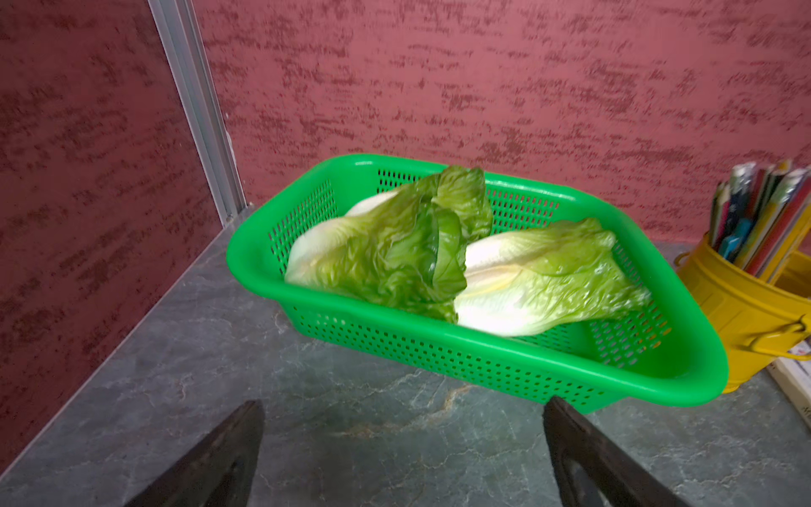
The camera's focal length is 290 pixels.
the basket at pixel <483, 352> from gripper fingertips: 9.8 centimeters
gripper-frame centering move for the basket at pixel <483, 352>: right 5.1 centimeters, then down 4.5 centimeters
